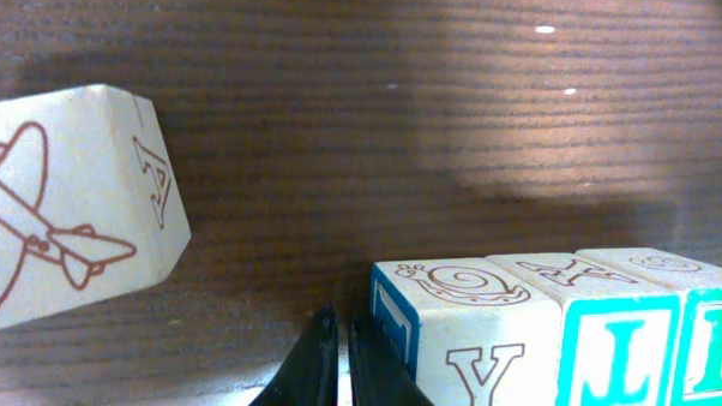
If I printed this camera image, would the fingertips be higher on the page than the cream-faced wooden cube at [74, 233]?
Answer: no
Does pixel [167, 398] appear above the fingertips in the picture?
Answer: no
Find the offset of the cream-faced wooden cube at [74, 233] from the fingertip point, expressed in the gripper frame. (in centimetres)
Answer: 3.7 to the left, then 4.2 up, then 2.4 back
